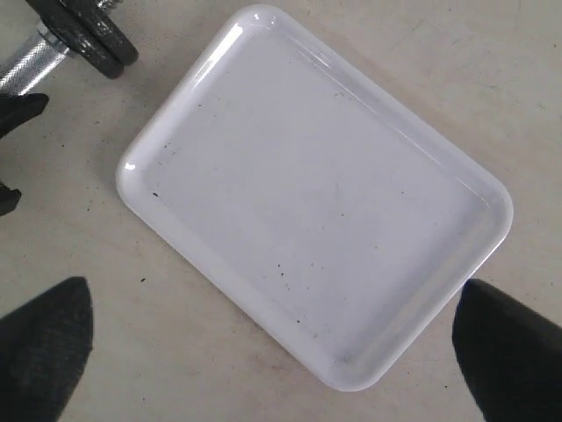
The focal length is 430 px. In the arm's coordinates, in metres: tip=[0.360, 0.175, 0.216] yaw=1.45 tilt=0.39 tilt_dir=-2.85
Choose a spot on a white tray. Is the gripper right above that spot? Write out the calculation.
White tray: pixel (332, 214)
Going straight down, the gripper lands at: (319, 235)
Gap right in the image ≈ 0.010 m
Gap up in the image ≈ 0.015 m
Image right, in the arm's axes = (cos(yaw), sin(yaw)) = (cos(1.45), sin(1.45)) = (0.121, 0.993)
Image up, in the arm's axes = (-sin(yaw), cos(yaw)) = (-0.993, 0.121)
Move = gap right * image right + gap up * image up = 0.010 * (0.121, 0.993) + 0.015 * (-0.993, 0.121) = (-0.014, 0.012) m
Target = tip + move = (0.360, 0.175) + (-0.014, 0.012) = (0.346, 0.187) m
Distance to move = sqrt((-0.014)^2 + 0.012^2) = 0.018 m
Lined up (within 0.02 m)? 0.018 < 0.02, so yes
